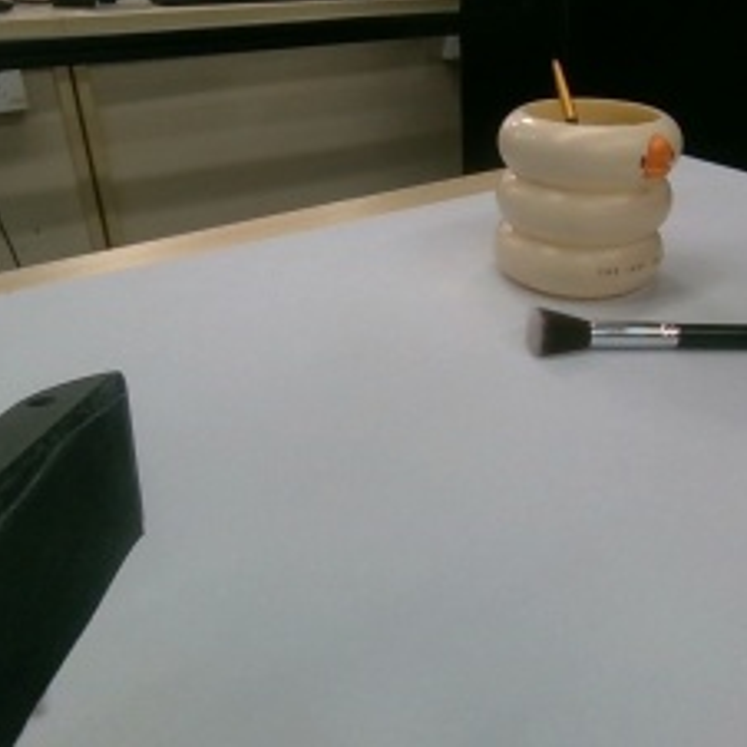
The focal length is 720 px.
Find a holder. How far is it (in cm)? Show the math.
Pixel: (586, 203)
Edges: (497, 198), (672, 198)
Span in pixels = 672 - 497 = 175 px
Actual span ~ 9.7 cm
Depth = focal length * actual span / span in pixels = 720 * 9.7 / 175 = 39.9 cm
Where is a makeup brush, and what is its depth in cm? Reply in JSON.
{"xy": [669, 332], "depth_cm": 36.6}
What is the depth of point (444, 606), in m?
0.227
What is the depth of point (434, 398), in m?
0.332
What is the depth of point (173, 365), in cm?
35.9
